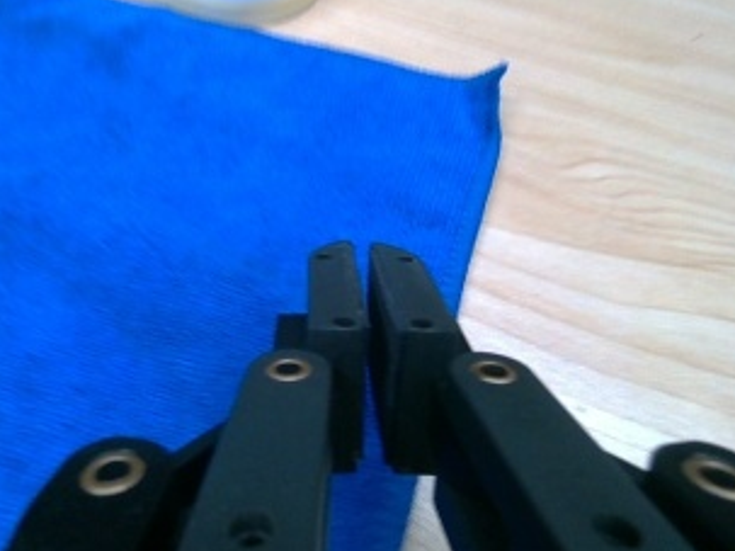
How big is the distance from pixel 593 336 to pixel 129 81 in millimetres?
170

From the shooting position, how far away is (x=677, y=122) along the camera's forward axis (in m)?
0.196

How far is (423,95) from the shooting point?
7.42 inches

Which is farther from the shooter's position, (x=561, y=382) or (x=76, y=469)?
(x=561, y=382)

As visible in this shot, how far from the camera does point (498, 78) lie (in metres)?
0.187

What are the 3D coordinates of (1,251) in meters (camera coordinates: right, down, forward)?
(-0.103, -0.007, 0.138)

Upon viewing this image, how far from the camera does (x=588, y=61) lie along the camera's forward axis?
0.696 ft

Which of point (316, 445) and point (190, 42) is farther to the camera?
point (190, 42)

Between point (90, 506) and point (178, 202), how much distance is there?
117 millimetres

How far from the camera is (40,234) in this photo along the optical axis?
0.468 feet

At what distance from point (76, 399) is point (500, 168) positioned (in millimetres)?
140

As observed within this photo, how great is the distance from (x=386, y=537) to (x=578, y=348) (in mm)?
75

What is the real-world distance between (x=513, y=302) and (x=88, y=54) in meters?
0.171

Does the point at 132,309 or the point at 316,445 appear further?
the point at 132,309

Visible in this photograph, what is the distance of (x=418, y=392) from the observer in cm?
7.9

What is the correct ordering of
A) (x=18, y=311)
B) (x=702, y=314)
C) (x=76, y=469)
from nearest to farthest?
1. (x=76, y=469)
2. (x=18, y=311)
3. (x=702, y=314)

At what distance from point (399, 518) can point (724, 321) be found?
0.362 feet

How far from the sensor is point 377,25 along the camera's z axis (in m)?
0.217

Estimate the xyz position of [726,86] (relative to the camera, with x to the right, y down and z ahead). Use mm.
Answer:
(134, -72, 211)

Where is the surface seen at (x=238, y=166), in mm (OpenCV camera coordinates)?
(-42, -35, 167)

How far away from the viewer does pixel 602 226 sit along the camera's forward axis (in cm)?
16.7

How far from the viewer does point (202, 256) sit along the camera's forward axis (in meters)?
0.139

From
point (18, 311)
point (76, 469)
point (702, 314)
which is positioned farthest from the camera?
point (702, 314)
